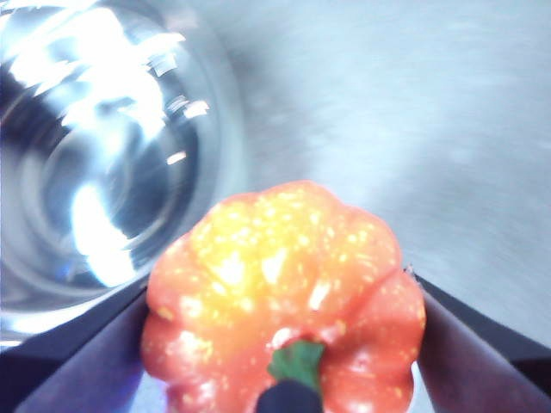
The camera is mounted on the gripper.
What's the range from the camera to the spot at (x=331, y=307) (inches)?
approx. 3.5 inches
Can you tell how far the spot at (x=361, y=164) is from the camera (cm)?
approx. 37.0 centimetres
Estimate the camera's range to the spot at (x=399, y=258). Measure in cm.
approx. 10.5 centimetres
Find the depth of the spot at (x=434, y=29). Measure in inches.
approx. 15.3 inches
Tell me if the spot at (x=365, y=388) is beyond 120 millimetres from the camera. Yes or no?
no
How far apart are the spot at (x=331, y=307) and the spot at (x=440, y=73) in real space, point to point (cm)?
approx. 36.0 centimetres
